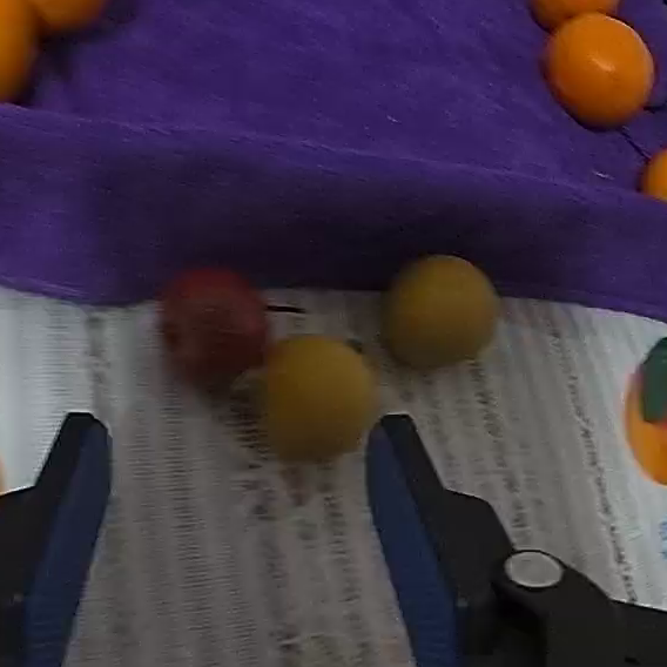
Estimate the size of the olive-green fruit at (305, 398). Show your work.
Real size ≈ 2.6 cm
Edges: (250, 398), (381, 398)
Size in the image = 381 - 250 = 131 px
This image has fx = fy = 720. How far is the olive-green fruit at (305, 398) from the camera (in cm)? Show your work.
Distance = focal length * real size / size in the image = 720 * 2.6 / 131 = 14.3 cm
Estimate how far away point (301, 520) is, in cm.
14.1
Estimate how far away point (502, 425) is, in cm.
16.7
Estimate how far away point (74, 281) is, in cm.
14.6
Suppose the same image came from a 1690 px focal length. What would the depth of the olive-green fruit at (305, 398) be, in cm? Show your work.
Distance = focal length * real size / size in the image = 1690 * 2.6 / 131 = 33.5 cm
